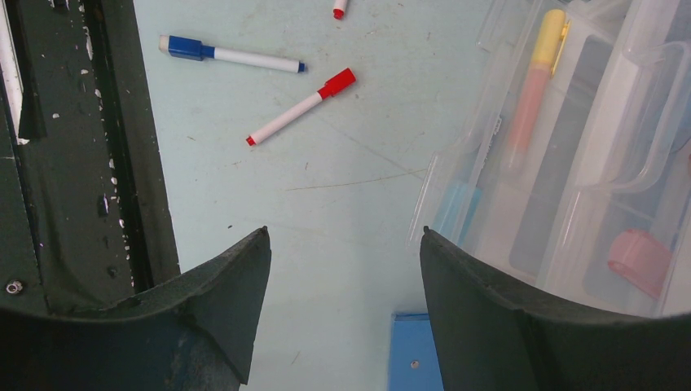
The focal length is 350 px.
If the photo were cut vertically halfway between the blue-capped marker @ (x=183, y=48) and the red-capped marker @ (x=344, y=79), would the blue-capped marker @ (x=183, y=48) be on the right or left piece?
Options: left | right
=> left
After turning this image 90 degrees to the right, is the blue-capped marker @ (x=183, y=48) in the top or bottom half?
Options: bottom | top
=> top
